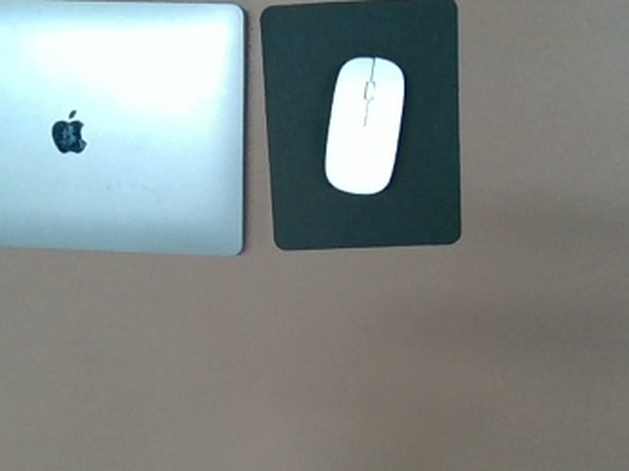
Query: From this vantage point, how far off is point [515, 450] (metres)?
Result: 0.645
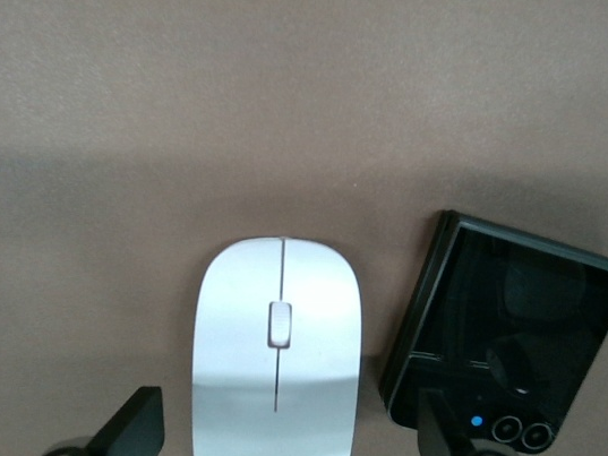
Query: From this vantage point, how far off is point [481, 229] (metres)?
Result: 0.148
